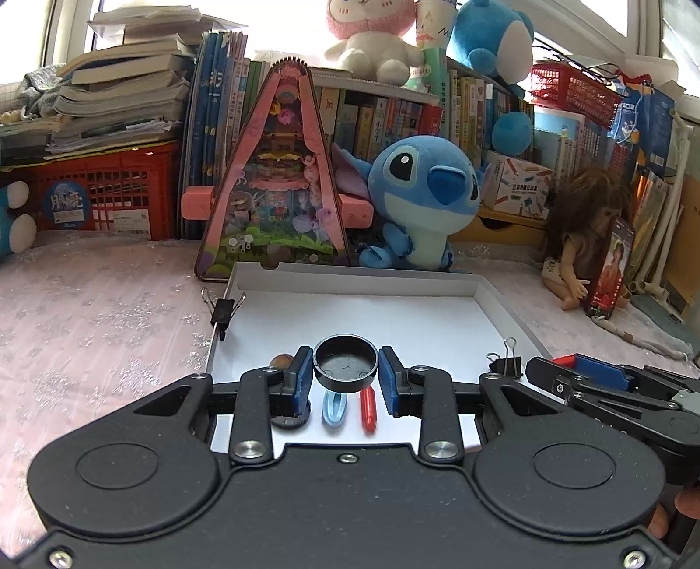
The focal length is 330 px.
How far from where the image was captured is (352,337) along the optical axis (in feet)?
0.550

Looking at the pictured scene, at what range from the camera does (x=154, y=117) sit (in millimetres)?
313

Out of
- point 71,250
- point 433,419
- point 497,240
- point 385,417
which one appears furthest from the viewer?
point 497,240

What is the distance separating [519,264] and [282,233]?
1.307 feet

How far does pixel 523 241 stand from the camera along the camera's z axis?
0.526m

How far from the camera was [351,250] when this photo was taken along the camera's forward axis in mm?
399

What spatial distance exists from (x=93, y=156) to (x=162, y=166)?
0.110m

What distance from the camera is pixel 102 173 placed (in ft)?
1.112

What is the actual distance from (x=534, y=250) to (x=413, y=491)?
1.944ft

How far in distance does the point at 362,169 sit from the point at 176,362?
0.991 ft

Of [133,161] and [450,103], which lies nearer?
[133,161]

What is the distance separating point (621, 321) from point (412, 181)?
44.6 cm

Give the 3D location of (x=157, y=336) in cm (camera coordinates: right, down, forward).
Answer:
(-17.1, 5.4, 25.5)

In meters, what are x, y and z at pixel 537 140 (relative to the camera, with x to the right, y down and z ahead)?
(0.362, -0.260, 0.510)

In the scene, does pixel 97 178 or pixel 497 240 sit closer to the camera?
pixel 97 178

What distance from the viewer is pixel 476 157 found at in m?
0.515

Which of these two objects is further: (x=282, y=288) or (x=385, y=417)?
(x=282, y=288)

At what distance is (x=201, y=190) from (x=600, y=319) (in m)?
0.607

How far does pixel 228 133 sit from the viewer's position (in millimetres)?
375

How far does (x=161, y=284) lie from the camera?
0.321m

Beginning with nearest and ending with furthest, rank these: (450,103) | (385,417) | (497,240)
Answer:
(385,417)
(450,103)
(497,240)

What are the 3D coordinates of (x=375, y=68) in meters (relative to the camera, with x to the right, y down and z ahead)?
(0.042, -0.313, 0.419)

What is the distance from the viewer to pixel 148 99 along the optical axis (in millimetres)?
301
